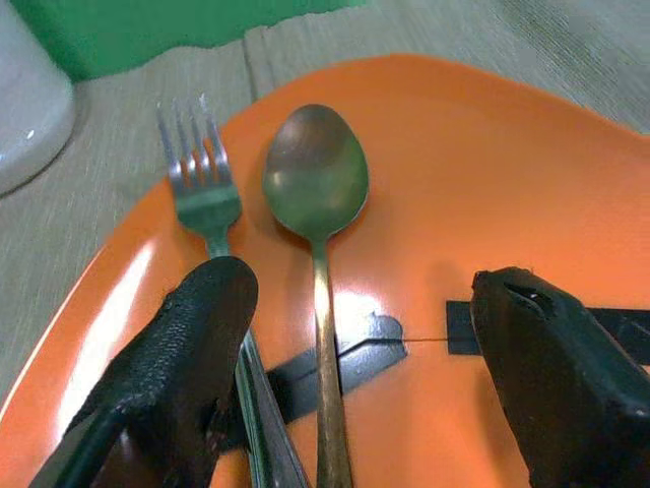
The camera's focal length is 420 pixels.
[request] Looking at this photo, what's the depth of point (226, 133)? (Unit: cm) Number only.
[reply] 17.6
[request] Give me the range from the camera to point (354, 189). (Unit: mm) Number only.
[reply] 147
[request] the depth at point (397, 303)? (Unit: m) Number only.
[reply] 0.133
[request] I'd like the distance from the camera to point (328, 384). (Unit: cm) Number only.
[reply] 11.7
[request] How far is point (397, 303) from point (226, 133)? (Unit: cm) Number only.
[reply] 10.2
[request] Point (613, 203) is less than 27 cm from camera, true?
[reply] yes
